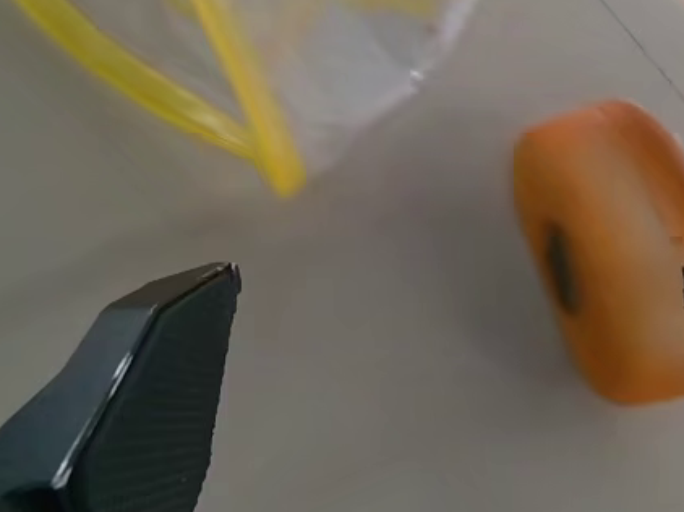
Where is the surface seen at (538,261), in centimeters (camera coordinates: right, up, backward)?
(5.8, -0.2, -18.5)

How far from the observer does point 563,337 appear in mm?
181

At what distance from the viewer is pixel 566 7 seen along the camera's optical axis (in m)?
0.237

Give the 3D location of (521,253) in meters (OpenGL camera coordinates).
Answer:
(0.055, 0.001, -0.194)

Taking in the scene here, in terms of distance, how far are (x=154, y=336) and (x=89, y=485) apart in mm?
17

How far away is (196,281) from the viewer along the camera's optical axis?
0.292ft

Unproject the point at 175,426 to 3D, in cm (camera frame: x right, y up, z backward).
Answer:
(-1.9, -2.0, -7.7)

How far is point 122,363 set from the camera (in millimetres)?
68

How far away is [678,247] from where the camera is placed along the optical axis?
6.05 inches

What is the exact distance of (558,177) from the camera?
0.166 m

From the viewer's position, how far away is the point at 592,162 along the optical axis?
0.164m

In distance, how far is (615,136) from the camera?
0.549 feet

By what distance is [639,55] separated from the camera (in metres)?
0.237

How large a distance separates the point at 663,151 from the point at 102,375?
0.155 metres
